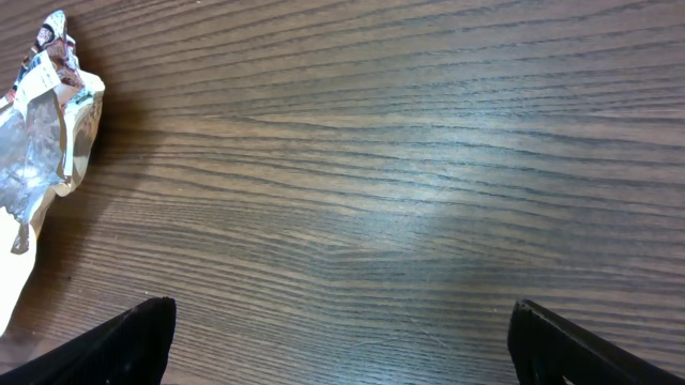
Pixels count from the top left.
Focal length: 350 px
**Is pixel (349, 211) nearer the camera than pixel (65, 308) is? Yes or no?**
Yes

**Which one is more distant from the lens: pixel (30, 97) or pixel (148, 348)?**
Pixel (30, 97)

**Determine whether pixel (468, 272) is positioned at a distance of less than 9 cm from the camera. Yes or no?**
No

**Depth to pixel (191, 314), please.**
21.9 cm

